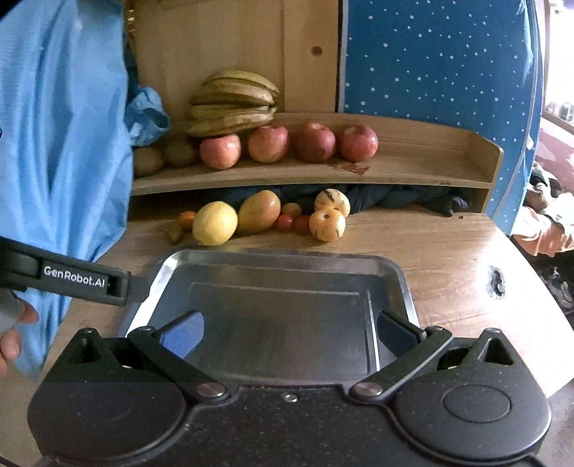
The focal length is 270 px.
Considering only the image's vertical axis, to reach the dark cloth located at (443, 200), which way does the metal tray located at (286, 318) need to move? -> up
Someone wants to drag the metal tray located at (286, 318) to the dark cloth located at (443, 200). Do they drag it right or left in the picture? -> right
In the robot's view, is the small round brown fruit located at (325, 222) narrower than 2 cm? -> nope
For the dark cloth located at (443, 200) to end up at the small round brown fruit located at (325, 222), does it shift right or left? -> left
